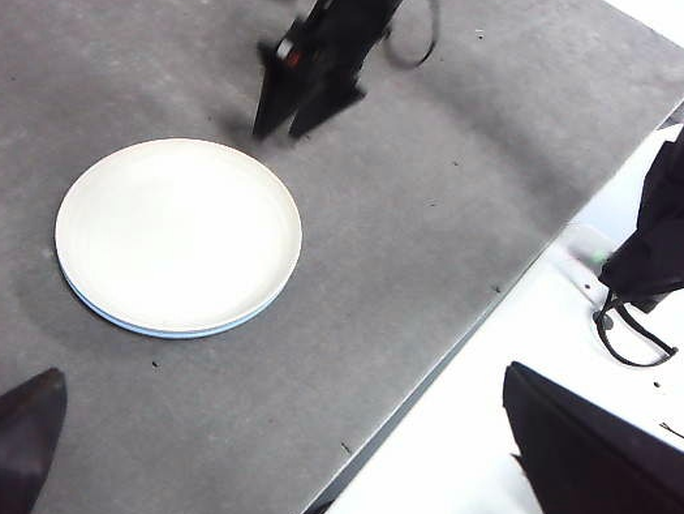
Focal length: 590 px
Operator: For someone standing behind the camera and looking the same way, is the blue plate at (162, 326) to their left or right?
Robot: left
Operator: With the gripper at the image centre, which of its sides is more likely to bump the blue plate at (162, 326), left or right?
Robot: left
